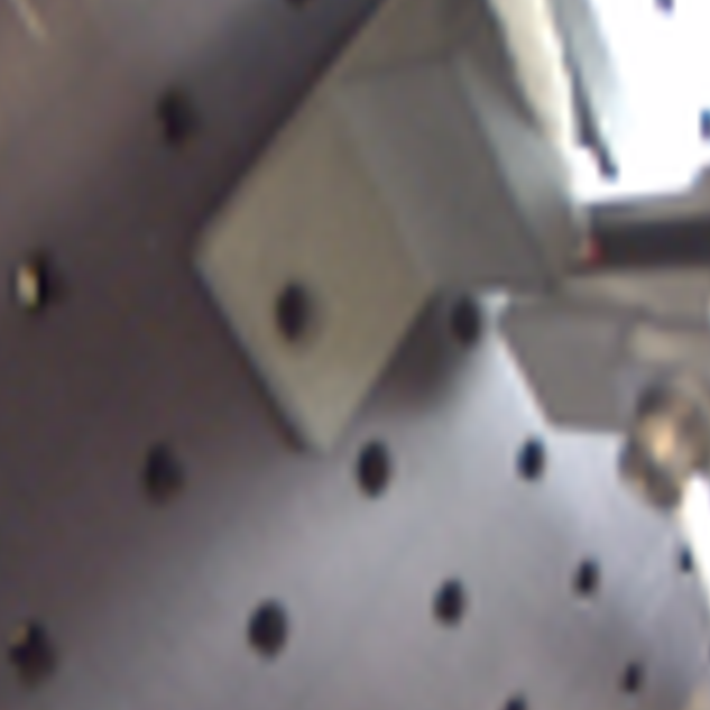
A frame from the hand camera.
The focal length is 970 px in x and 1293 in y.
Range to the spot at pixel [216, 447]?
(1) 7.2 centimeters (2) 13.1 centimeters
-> (2)
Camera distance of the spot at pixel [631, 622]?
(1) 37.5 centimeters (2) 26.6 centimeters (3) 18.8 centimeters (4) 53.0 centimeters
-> (3)
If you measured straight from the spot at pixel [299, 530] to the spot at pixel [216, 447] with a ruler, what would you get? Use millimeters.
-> 17 millimeters.
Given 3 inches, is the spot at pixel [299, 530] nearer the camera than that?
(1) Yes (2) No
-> (2)
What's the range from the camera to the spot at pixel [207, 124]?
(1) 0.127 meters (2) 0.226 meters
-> (1)
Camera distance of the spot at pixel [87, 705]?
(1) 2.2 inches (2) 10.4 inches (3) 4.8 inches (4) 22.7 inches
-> (3)
